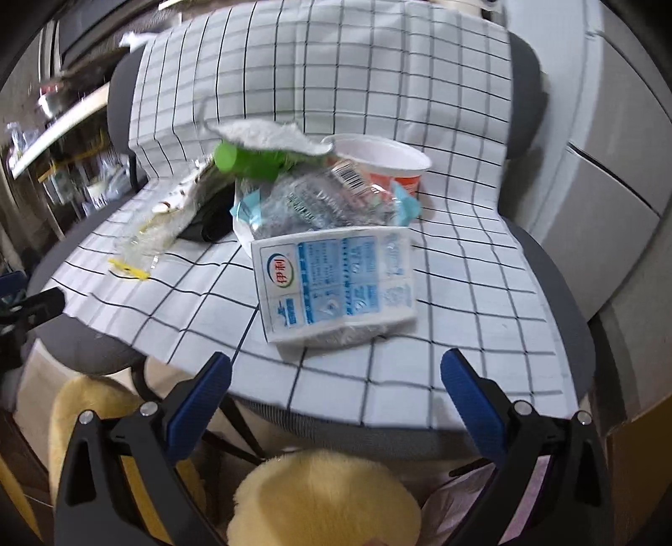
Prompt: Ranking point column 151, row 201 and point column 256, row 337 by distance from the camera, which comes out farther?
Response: point column 151, row 201

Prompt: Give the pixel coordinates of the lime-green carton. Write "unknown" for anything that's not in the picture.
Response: unknown

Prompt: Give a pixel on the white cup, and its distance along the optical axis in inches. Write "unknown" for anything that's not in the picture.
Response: column 381, row 157, 13.6 inches

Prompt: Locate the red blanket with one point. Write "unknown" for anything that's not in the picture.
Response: unknown

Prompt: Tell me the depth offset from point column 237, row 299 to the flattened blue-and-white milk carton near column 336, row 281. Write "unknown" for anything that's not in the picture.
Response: approximately -1.4 inches

